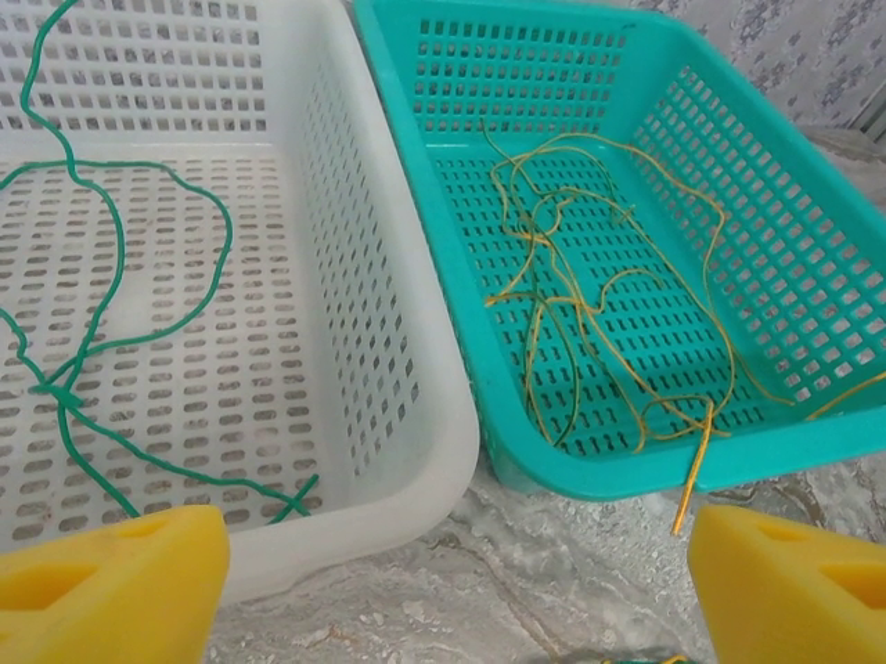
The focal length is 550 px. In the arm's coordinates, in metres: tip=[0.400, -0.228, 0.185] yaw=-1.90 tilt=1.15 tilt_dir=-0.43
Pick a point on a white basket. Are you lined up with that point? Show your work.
White basket: at (319, 365)
Spot straight below the gripper: below the image
Error right in the image ~ -0.042 m
Error up in the image ~ 0.137 m
Image right, in the arm's axes = (cos(yaw), sin(yaw)) = (cos(-1.90), sin(-1.90)) = (-0.323, -0.946)
Image up, in the arm's axes = (-sin(yaw), cos(yaw)) = (0.946, -0.323)
Move = error right * image right + error up * image up = -0.042 * (-0.323, -0.946) + 0.137 * (0.946, -0.323) = (0.143, -0.005) m
New position = tip + move = (0.400, -0.228) + (0.143, -0.005) = (0.543, -0.233) m
Length of the move = sqrt(0.143**2 + (-0.005)**2) = 0.143 m
Lined up (within 0.02 m)? 0.143 >= 0.02, so no
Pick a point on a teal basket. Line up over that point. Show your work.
Teal basket: at (530, 72)
Spot straight below the gripper: below the image
Error right in the image ~ 0.078 m
Error up in the image ~ 0.385 m
Image right, in the arm's axes = (cos(yaw), sin(yaw)) = (cos(-1.90), sin(-1.90)) = (-0.323, -0.946)
Image up, in the arm's axes = (-sin(yaw), cos(yaw)) = (0.946, -0.323)
Move = error right * image right + error up * image up = 0.078 * (-0.323, -0.946) + 0.385 * (0.946, -0.323) = (0.339, -0.198) m
New position = tip + move = (0.400, -0.228) + (0.339, -0.198) = (0.739, -0.426) m
Length of the move = sqrt(0.339**2 + (-0.198)**2) = 0.393 m
Already lined up (within 0.02 m)? 0.393 >= 0.02, so no
